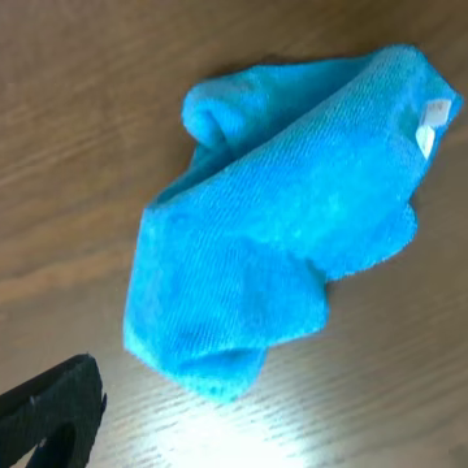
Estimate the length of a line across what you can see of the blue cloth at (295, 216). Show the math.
Actual size ≈ 13.0 cm
Edges: (183, 175), (395, 253)
Apparent size = √((395 - 183)² + (253 - 175)²) = 226 px
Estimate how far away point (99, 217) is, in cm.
26.1
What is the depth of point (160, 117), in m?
0.257
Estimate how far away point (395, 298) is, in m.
0.260
